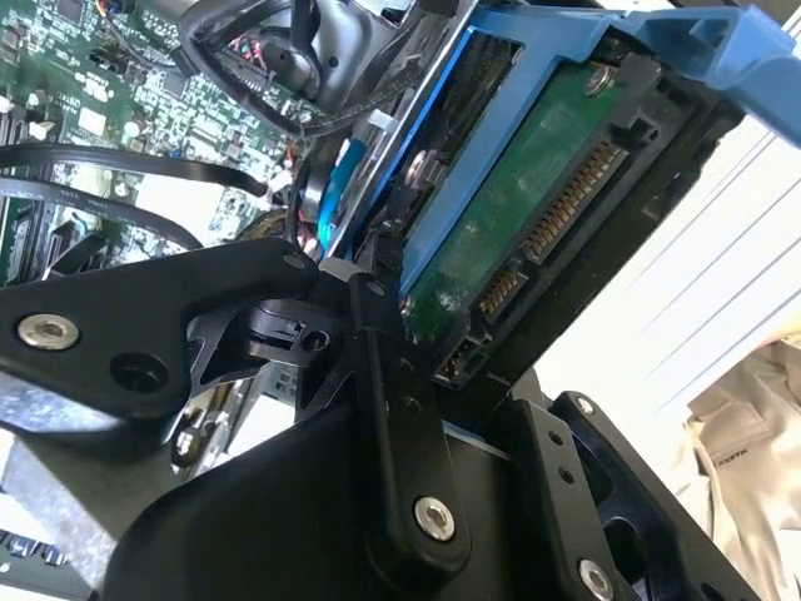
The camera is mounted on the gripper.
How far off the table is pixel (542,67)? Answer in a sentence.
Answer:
Relative to the table, the height of pixel (542,67) is 19.5cm.
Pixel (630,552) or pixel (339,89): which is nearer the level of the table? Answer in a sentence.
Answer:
The one that's lower is pixel (339,89).
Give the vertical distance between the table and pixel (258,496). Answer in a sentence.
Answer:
Relative to the table, the height of pixel (258,496) is 27.6cm.
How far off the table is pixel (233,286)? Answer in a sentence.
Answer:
Measured up from the table, pixel (233,286) is at 23.7cm.
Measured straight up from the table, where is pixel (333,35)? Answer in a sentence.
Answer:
Pixel (333,35) is 0.0cm above the table.
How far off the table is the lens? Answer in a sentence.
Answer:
The lens's height over the table is 31.5cm.
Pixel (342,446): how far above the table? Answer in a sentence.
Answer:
Relative to the table, the height of pixel (342,446) is 26.3cm.
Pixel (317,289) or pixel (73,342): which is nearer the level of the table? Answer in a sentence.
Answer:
The one that's lower is pixel (317,289).
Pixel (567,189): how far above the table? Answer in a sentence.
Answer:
Measured up from the table, pixel (567,189) is at 22.7cm.
